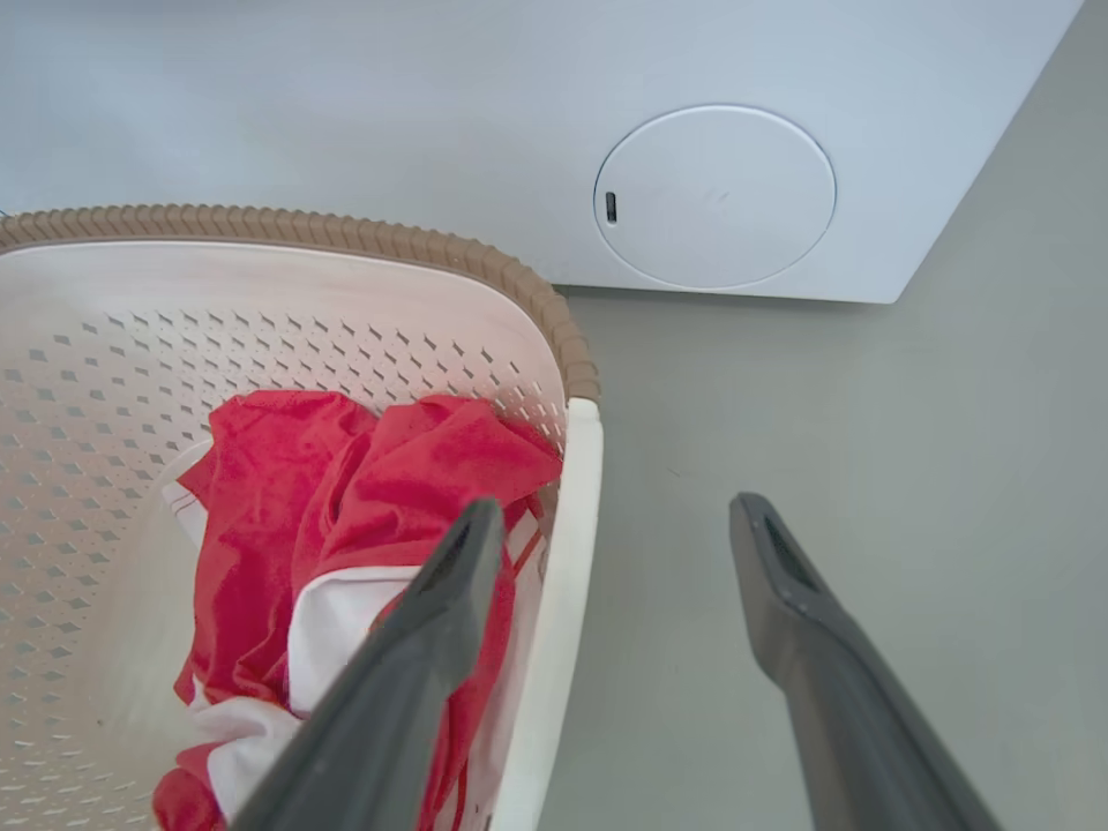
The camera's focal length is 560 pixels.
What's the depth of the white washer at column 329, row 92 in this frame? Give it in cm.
22.8cm
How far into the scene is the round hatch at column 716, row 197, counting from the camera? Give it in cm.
25.6cm
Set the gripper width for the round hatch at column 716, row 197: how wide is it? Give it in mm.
109mm
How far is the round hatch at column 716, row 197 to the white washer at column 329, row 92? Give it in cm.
17.0cm
